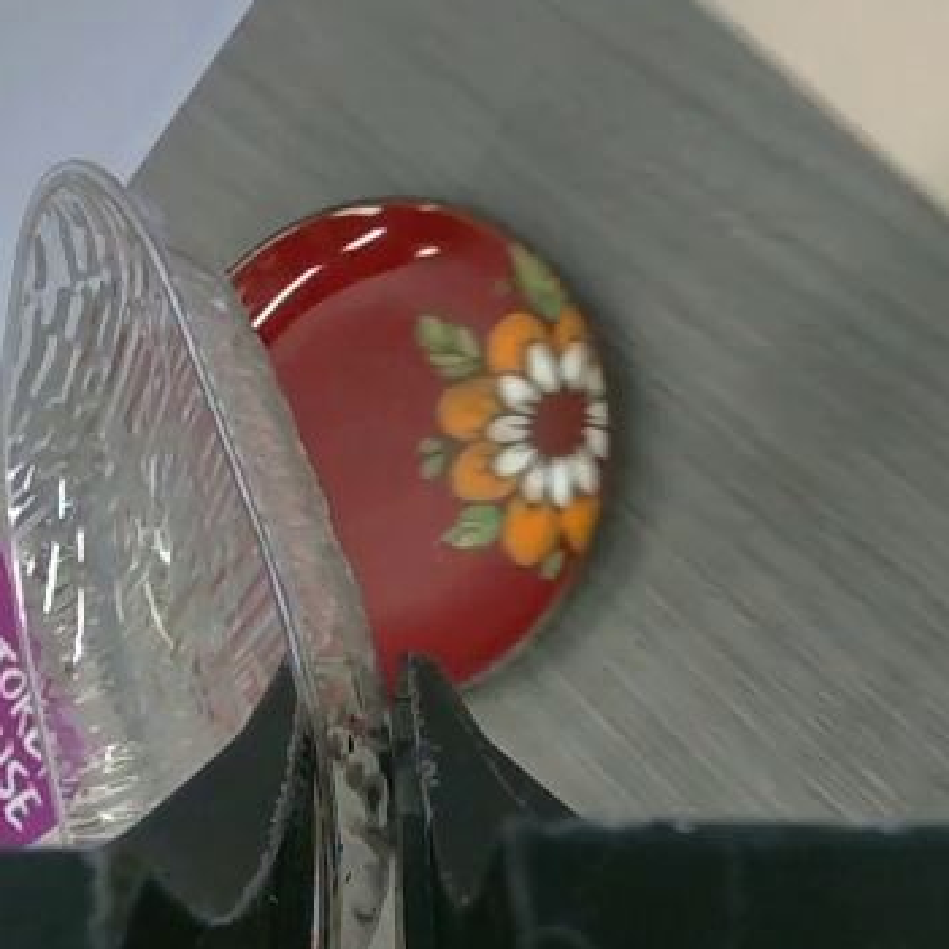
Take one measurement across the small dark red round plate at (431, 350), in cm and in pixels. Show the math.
Physical size ≈ 14.0 cm
Opposite edges: (372, 203), (534, 627)
Size in pixels = √((534 - 372)² + (627 - 203)²) = 454 px
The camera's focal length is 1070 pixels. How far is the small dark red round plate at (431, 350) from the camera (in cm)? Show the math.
Distance from the camera = focal length · physical size / size in pixels = 1070 · 14.0 / 454 = 33.0 cm
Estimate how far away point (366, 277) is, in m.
0.34
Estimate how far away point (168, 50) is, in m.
0.38
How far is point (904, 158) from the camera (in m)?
0.28
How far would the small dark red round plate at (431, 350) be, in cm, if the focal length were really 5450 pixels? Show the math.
Distance from the camera = focal length · physical size / size in pixels = 5450 · 14.0 / 454 = 168.1 cm
